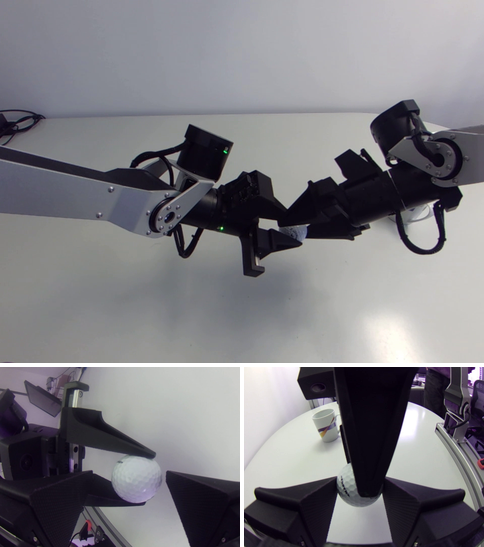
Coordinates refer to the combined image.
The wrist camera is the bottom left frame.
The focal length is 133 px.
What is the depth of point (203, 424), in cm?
19.2
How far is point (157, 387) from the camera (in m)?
0.281
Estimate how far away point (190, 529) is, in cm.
7.0
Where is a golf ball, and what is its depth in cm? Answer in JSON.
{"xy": [136, 477], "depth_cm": 9.5}
